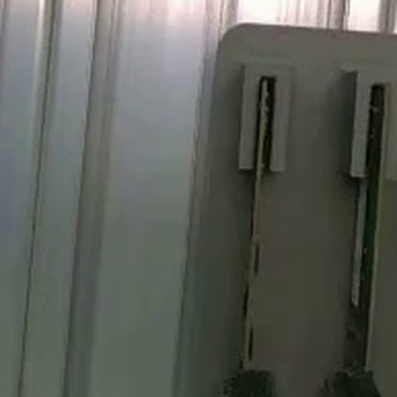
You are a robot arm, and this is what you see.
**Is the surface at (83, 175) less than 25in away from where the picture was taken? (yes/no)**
Yes

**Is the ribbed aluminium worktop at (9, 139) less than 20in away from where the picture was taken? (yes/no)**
Yes

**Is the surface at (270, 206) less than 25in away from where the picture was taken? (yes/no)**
Yes

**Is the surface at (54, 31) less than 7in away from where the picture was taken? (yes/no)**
No

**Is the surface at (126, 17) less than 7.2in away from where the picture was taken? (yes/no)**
No

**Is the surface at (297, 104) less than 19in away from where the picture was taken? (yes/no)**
Yes

